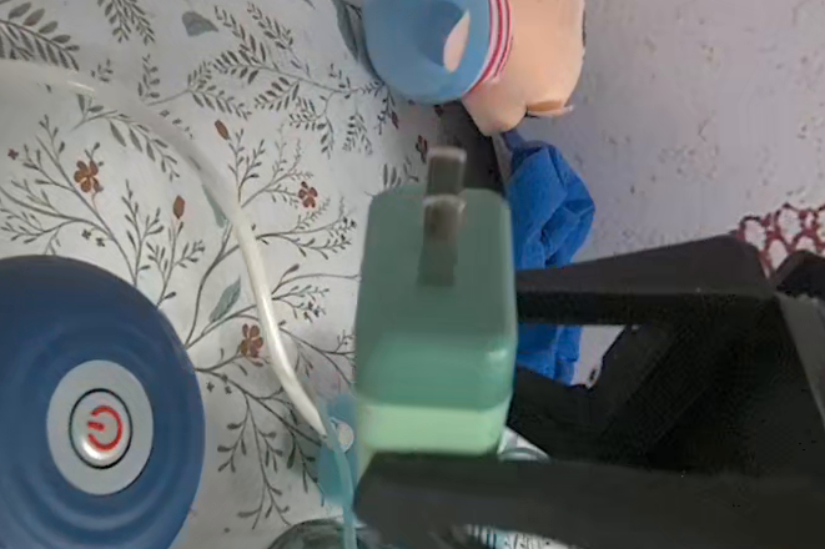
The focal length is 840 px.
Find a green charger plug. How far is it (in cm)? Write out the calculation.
Pixel: (434, 306)
Edges: (357, 312), (515, 315)
Apparent span = √((515 − 357)² + (315 − 312)²) = 158 px
True span ≈ 2.7 cm
Distance from the camera = focal length × true span ÷ apparent span = 840 × 2.7 ÷ 158 = 14.4 cm
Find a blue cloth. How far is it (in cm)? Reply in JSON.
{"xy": [551, 201], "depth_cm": 49.7}
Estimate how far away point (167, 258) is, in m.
0.360
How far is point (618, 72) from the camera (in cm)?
62.4
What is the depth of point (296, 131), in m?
0.433
